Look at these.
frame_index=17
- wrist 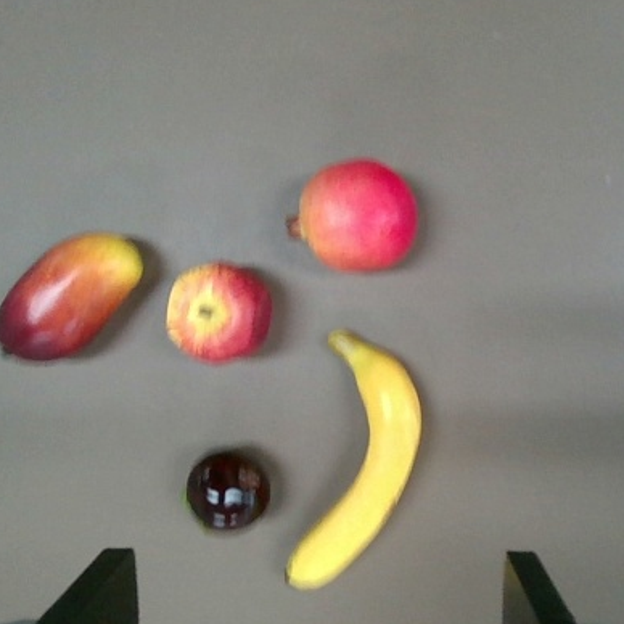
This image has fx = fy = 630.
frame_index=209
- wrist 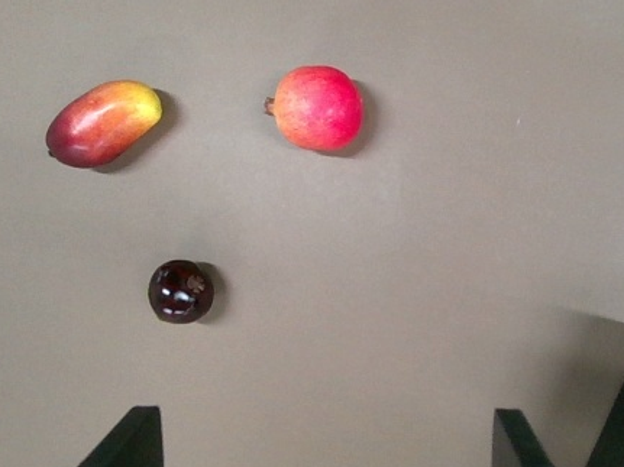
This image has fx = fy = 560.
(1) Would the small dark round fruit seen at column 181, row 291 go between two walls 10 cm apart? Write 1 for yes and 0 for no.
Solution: 1
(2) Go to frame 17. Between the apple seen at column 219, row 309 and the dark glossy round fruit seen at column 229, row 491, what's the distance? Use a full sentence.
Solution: The segment joining the apple seen at column 219, row 309 and the dark glossy round fruit seen at column 229, row 491 has a length of 12.8 cm.
